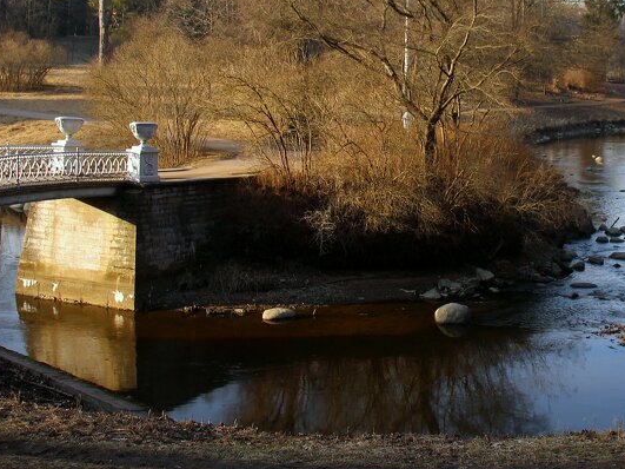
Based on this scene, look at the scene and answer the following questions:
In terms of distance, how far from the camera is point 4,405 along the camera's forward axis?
9925 millimetres

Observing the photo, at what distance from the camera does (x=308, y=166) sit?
72.3 ft

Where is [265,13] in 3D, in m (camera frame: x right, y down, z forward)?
(-1.24, -5.82, 23.71)

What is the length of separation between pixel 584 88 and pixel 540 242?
1810 inches

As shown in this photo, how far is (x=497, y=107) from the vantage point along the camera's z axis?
23019 mm

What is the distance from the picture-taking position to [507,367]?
15.5 m

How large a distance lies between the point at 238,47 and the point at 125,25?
69.4 ft

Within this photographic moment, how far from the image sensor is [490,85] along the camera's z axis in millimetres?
21728

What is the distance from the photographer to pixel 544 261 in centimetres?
2204

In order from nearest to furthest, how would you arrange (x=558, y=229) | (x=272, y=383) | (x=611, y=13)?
(x=272, y=383) → (x=558, y=229) → (x=611, y=13)

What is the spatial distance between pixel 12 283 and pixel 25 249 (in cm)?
123

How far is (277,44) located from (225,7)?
11470 millimetres

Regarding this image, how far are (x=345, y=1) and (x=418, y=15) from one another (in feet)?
6.75

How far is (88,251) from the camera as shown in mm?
20963

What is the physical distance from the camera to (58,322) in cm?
2001

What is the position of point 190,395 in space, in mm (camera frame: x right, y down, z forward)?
(-1890, 2525, 15190)

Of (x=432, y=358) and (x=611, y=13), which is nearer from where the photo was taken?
(x=432, y=358)

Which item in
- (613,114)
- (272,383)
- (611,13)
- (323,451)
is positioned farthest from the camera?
(611,13)

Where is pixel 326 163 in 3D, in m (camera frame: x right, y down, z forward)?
(0.36, -1.71, 21.66)

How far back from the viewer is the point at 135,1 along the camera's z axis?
6118 cm

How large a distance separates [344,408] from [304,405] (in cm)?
62

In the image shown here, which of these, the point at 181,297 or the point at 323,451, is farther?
the point at 181,297

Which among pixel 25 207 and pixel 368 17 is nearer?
pixel 368 17
